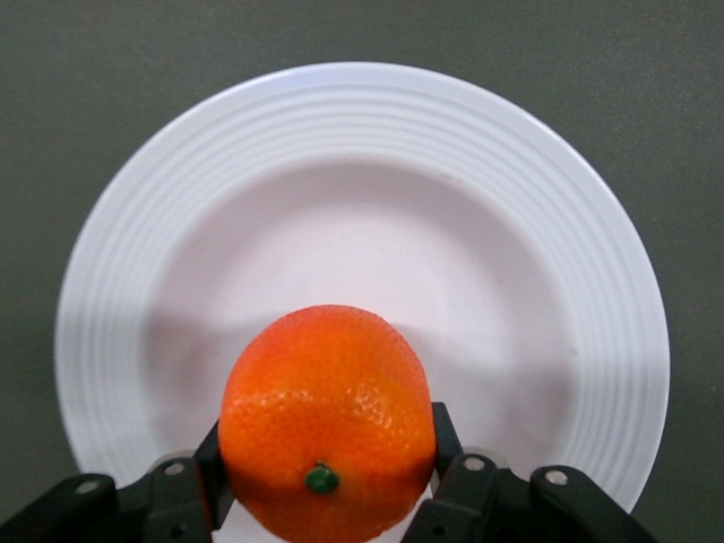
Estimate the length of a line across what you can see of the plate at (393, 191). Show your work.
True span: about 21.2 cm
Opposite edges: (69, 264), (659, 294)
Span in the image = sqrt((659 - 69)^2 + (294 - 264)^2) = 591 px
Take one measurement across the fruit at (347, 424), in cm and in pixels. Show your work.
True span: about 5.8 cm
Opposite edges: (220, 424), (432, 424)
Span in the image = 432 - 220 = 212 px
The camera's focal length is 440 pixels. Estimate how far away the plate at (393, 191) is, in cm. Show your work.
Distance from the camera = focal length * true span / span in the image = 440 * 21.2 / 591 = 15.8 cm
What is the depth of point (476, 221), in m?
0.162
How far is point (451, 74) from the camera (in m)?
0.173
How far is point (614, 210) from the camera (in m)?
0.147
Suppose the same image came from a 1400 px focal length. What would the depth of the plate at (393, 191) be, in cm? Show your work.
Distance from the camera = focal length * true span / span in the image = 1400 * 21.2 / 591 = 50.2 cm
